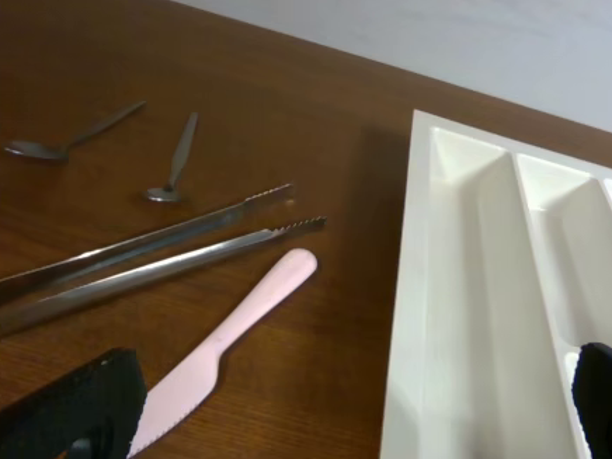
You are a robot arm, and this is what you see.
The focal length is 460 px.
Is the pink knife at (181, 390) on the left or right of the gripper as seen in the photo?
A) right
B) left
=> B
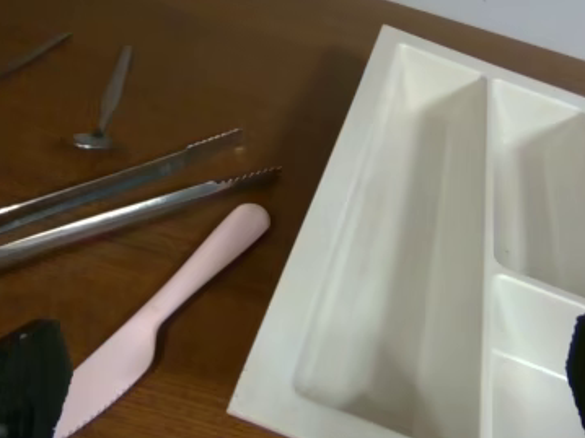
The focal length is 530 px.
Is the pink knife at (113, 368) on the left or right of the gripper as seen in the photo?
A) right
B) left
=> B
